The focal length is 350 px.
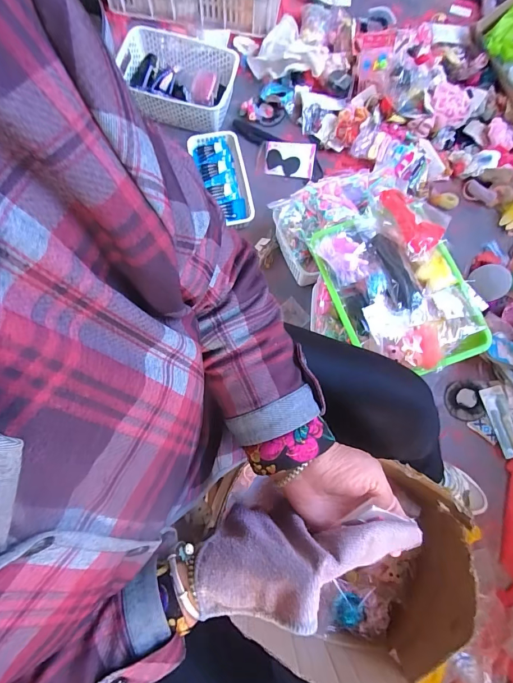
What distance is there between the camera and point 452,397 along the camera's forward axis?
0.834 metres

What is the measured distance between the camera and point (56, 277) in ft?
0.501

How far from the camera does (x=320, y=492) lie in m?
0.313

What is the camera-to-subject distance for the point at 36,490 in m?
0.170

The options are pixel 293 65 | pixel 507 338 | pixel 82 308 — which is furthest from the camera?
pixel 293 65

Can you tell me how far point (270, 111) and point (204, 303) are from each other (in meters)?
0.931

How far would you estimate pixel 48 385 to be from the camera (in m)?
0.157

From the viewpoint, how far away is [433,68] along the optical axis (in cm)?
98.1

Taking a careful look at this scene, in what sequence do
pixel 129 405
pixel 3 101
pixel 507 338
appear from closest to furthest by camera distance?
pixel 3 101, pixel 129 405, pixel 507 338

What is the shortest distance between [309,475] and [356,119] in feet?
3.178

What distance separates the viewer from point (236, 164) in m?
0.955

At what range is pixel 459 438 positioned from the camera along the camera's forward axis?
810 millimetres

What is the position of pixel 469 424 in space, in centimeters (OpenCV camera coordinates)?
(49.3, 19.5, 82.3)

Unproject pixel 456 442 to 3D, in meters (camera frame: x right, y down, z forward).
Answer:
(0.456, 0.234, 0.807)

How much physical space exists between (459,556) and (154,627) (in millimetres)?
468

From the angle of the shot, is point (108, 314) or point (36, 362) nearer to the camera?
point (36, 362)

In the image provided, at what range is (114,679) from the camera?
0.807 feet

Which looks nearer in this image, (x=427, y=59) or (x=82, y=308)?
(x=82, y=308)

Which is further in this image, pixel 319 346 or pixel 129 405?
pixel 319 346

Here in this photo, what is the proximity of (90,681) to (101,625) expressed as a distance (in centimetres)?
3.5

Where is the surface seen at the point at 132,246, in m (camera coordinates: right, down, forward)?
(-0.060, -0.045, 0.171)

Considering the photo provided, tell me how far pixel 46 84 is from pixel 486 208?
3.622 ft

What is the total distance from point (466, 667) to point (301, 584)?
781mm
